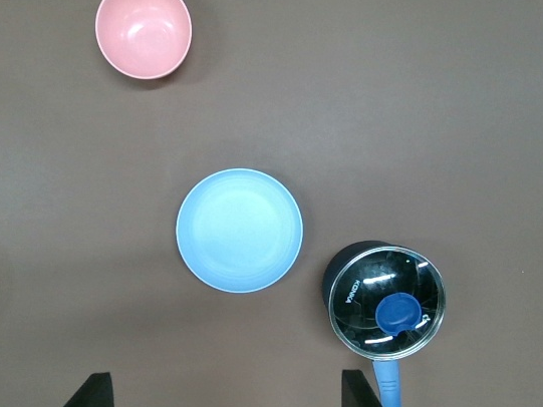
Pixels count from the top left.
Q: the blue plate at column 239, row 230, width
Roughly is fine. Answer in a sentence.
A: To fit around the blue plate at column 239, row 230, the fingers should spread 20 cm.
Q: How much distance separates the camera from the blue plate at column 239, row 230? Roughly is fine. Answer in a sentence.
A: The distance between the lens and the blue plate at column 239, row 230 is 64 cm.
